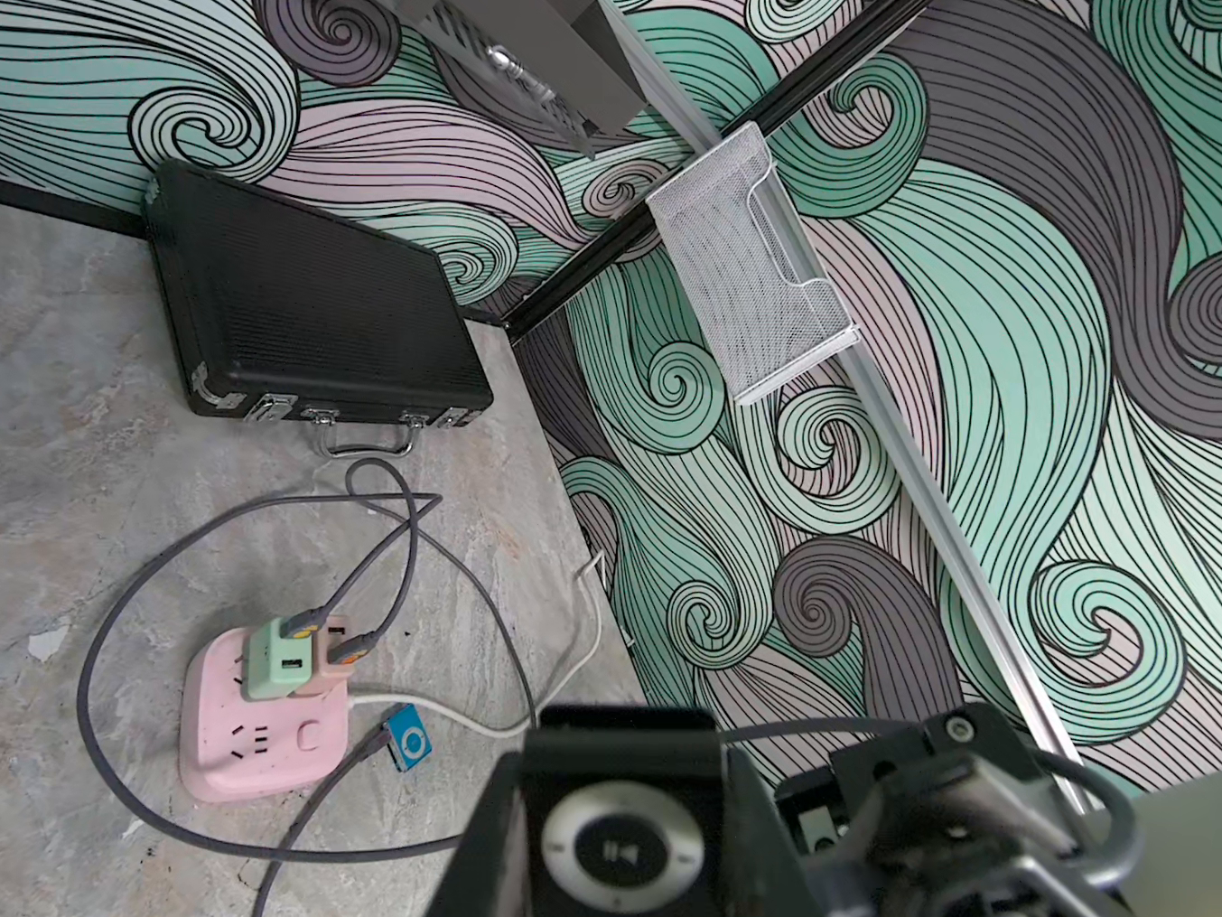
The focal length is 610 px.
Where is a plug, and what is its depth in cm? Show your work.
Location: (275, 659)
Endpoints: (245, 659), (312, 659)
Span in the image = 312 - 245 = 67 px
True span: about 4.2 cm
Depth = focal length * true span / span in the image = 610 * 4.2 / 67 = 38.2 cm
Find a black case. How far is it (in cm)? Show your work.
Location: (318, 324)
Endpoints: (161, 288), (453, 298)
Span in the image = sqrt((453 - 161)^2 + (298 - 288)^2) = 292 px
True span: about 28.0 cm
Depth = focal length * true span / span in the image = 610 * 28.0 / 292 = 58.5 cm
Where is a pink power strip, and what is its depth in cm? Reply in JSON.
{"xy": [251, 746], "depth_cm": 38.7}
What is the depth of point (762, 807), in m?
0.080
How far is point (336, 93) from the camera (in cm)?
53.8
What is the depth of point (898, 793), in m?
0.093
